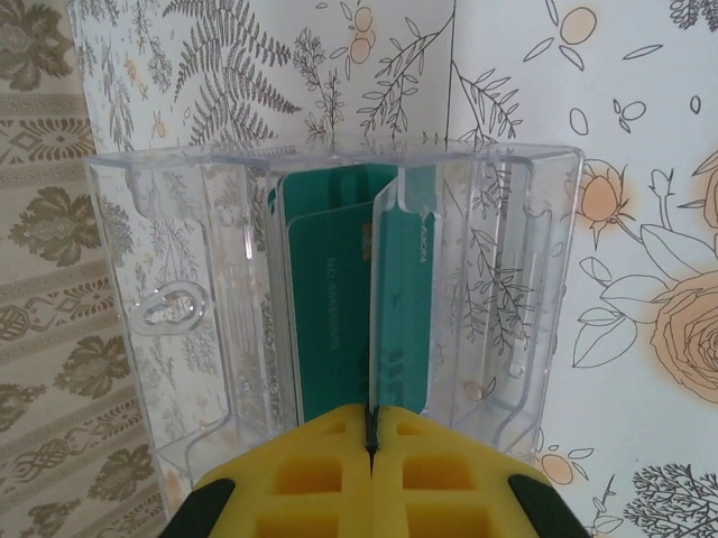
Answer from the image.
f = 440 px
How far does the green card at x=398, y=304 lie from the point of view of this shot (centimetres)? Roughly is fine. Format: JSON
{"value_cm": 12}
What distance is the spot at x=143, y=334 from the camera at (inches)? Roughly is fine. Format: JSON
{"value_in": 15}
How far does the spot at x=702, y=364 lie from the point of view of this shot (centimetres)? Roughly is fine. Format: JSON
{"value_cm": 13}
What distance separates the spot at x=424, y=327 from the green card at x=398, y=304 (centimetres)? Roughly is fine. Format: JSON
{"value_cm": 2}
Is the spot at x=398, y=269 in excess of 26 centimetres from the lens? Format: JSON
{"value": false}
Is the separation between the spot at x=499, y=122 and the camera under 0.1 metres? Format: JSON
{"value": false}
